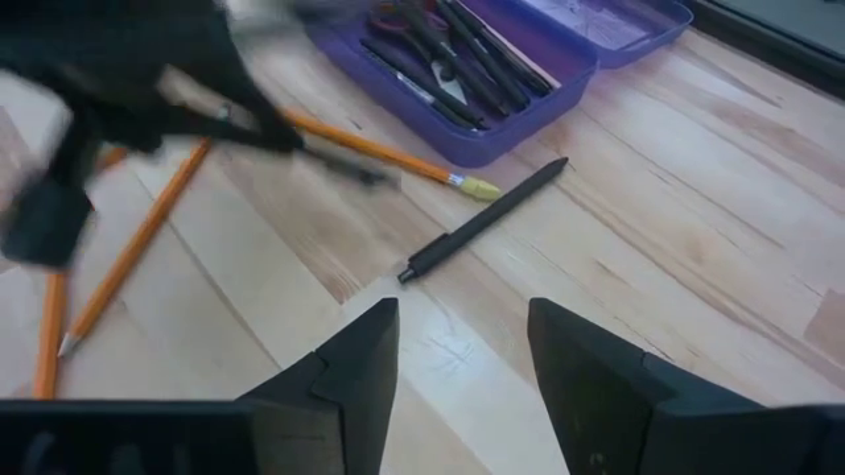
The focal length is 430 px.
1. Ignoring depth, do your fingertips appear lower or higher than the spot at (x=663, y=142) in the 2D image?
The fingertips are lower in the 2D image.
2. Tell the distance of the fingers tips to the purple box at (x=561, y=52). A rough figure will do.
Distance is 29cm.
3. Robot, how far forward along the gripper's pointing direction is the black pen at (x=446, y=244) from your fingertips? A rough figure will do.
About 14cm.
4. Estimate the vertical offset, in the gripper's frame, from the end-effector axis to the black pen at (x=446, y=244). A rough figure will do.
The gripper should go 4cm down.
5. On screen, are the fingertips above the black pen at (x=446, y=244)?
No.
